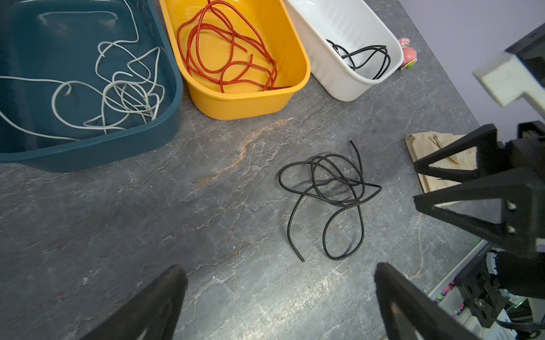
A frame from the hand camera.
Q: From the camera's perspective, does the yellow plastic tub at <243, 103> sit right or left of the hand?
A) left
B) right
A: A)
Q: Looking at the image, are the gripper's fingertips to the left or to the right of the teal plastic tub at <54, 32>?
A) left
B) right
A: B)
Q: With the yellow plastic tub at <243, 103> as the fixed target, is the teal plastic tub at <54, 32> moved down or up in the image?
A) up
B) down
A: B)
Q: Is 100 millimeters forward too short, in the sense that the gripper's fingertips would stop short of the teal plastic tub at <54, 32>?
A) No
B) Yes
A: B)
